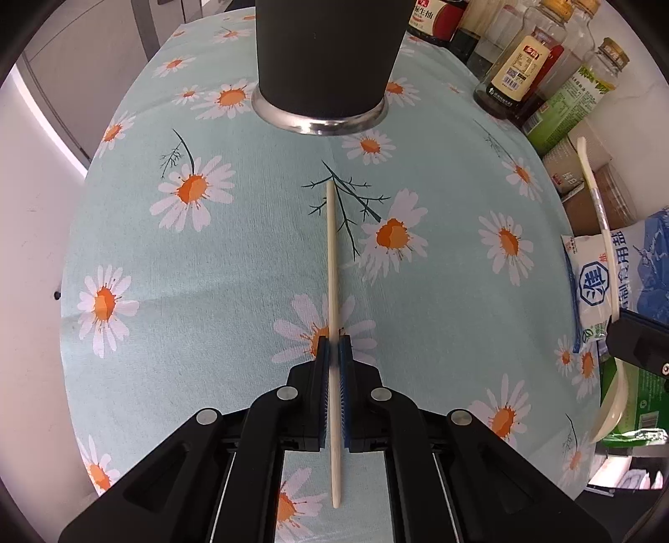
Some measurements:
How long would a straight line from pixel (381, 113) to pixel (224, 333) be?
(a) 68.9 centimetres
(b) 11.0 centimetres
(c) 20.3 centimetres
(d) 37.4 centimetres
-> (c) 20.3 centimetres
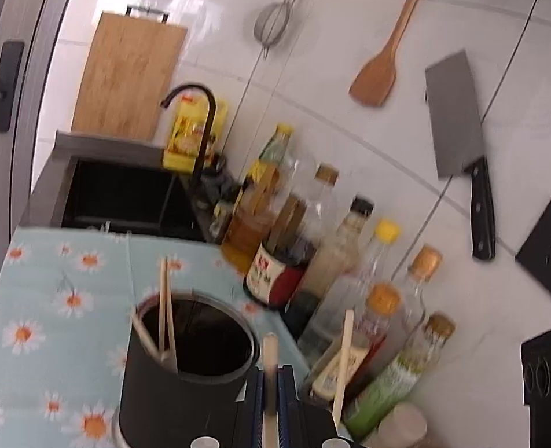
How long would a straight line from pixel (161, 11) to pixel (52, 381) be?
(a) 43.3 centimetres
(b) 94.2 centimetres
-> (b) 94.2 centimetres
